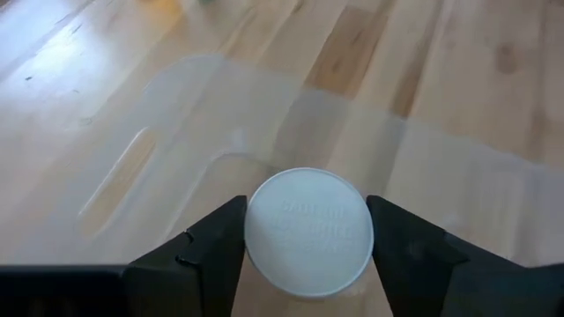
A string stretched from the point at (337, 276) to the point at (40, 292) would measure 2.9 in.
The distance between the lens and the point at (40, 292) is 1.3 in.
From the look of it, the point at (272, 238) is 3.7 in from the camera.
In this image, the depth of the point at (430, 15) is roughly 10.9 in.
Taking depth into account, the point at (195, 130) and the point at (196, 266) are 6.9 in apart.
